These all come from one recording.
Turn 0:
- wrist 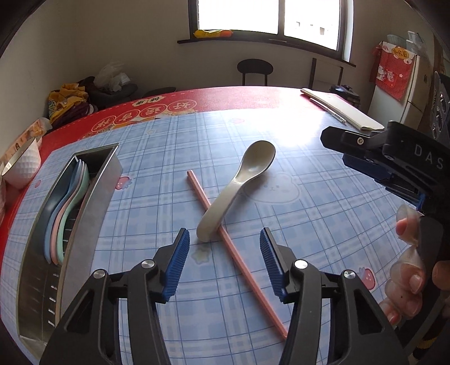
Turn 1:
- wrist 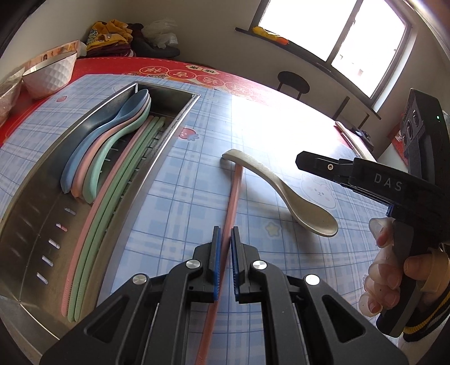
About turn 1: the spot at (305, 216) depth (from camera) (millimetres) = 158
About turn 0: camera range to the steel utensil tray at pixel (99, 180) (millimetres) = 150
